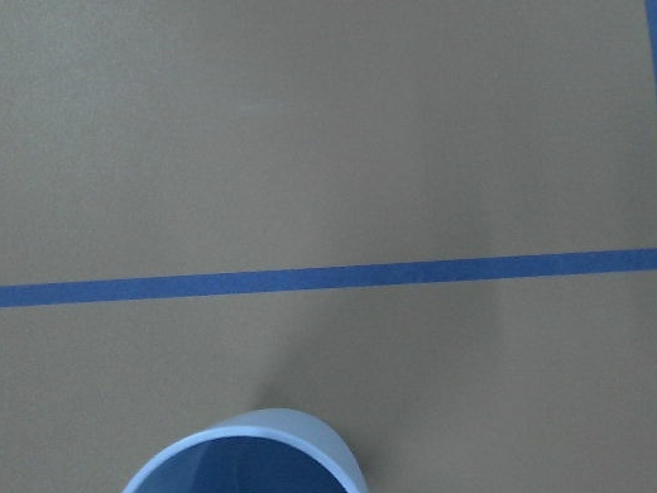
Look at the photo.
Input: How far is point (1, 162) from where the picture was taken?
Output: 29.0 cm
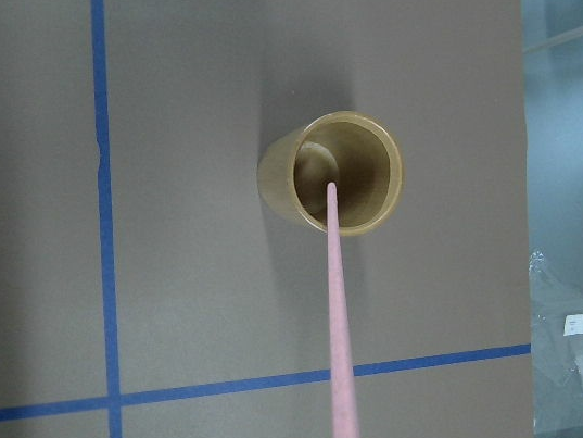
Input: How far is point (307, 198) from where the picture was taken?
Output: 45.0 cm
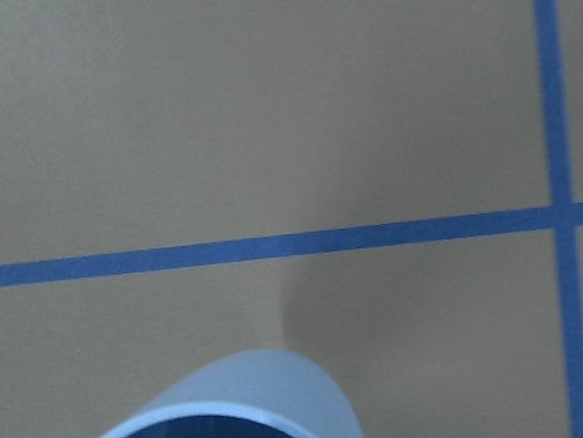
Input: How far is point (409, 216) from where the picture was taken?
Output: 27.2 cm
